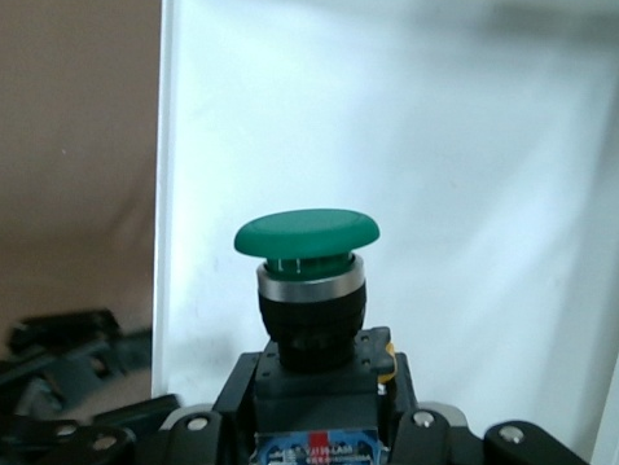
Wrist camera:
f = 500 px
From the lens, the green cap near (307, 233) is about 0.130 m away.
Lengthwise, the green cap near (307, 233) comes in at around 0.037 m.
